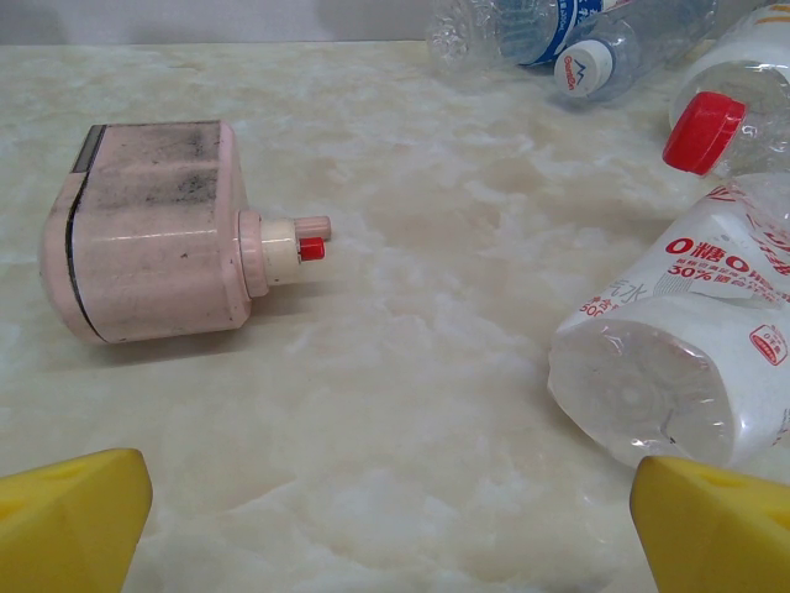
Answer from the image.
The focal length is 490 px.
grip width for the pink boxy container near (148, 247): 0.114 m
nearer the camera, the white-labelled plastic bottle near (691, 371) or the pink boxy container near (148, 247): The white-labelled plastic bottle
